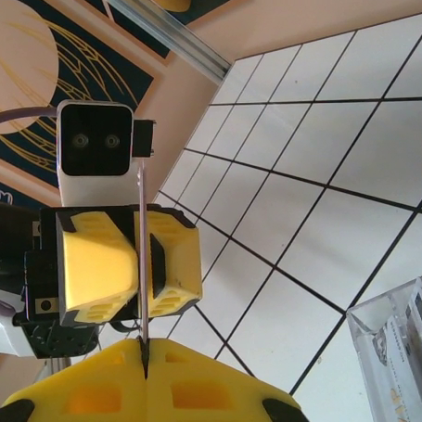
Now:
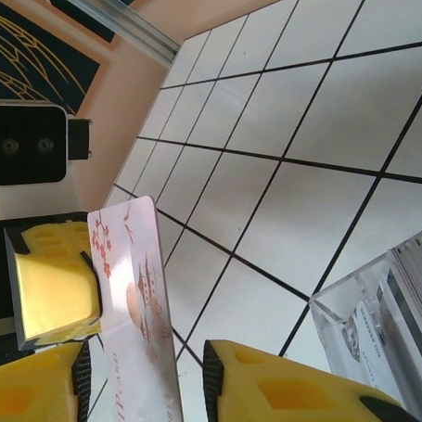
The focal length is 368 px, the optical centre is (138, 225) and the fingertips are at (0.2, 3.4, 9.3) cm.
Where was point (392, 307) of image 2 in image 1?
[418, 324]
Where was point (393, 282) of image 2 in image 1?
[420, 304]
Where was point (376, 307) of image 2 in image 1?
[404, 322]
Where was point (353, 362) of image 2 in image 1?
[381, 366]
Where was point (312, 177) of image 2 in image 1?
[354, 206]
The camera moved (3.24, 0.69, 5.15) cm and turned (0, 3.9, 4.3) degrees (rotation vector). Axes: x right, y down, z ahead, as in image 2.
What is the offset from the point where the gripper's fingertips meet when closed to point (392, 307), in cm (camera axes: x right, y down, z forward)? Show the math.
Match in image 1: (418, 324)
Lens distortion: small
Corrected for the turn = (418, 324) rotated by (0, -3.9, -4.3) degrees = (387, 300)
Shift in y = 300 - 307 = -7 px, too small to triangulate
Depth by eye ≈ 16.1 cm
Right of the camera ≈ 11.3 cm
Down from the camera ≈ 3.6 cm
Offset = (right, down, depth) - fingertips = (11.3, 3.6, 16.1) - (0.2, 3.4, 9.3) = (11.1, 0.2, 6.8) cm
Would the fingertips close on that exact spot? no
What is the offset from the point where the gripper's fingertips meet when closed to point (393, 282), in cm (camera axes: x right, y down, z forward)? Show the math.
Match in image 1: (420, 304)
Lens distortion: small
Corrected for the turn = (420, 304) rotated by (0, -3.9, -4.3) degrees = (387, 281)
Shift in x = 387 - 393 = -6 px, too small to triangulate
Depth by eye ≈ 16.1 cm
Right of the camera = (x - centre x) · depth / focal length = (393 - 138) · 16.1 / 368 = 11.2 cm
Down from the camera = (y - centre y) · depth / focal length = (282 - 225) · 16.1 / 368 = 2.5 cm
Offset = (right, down, depth) - fingertips = (11.2, 2.5, 16.1) - (0.2, 3.4, 9.3) = (11.0, -0.9, 6.8) cm
Would the fingertips close on that exact spot? no
